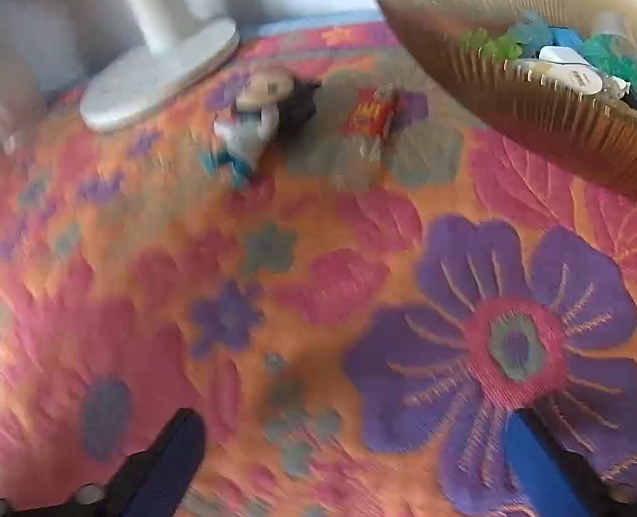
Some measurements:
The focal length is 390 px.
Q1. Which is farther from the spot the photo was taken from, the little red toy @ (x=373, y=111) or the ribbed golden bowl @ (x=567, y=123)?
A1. the little red toy

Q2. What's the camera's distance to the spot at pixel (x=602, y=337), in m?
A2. 0.110 m

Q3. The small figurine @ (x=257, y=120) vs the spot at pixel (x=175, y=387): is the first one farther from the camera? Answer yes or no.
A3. yes

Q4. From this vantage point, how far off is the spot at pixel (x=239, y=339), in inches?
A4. 5.6 in

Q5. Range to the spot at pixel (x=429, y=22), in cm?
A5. 20.7 cm

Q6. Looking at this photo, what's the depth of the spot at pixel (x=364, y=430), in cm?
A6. 11.3 cm

